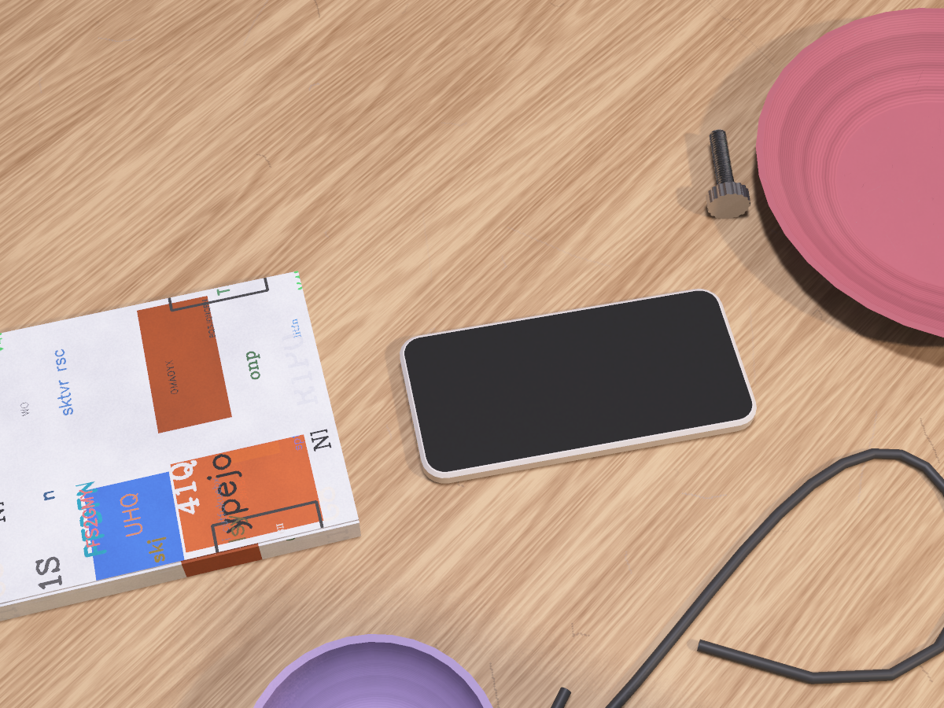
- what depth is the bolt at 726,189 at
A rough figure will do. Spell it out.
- Six hundred fifty-eight millimetres.
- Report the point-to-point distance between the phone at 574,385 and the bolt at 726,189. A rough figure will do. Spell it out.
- One hundred seventeen millimetres.
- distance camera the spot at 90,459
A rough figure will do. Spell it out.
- Five hundred ninety-three millimetres.
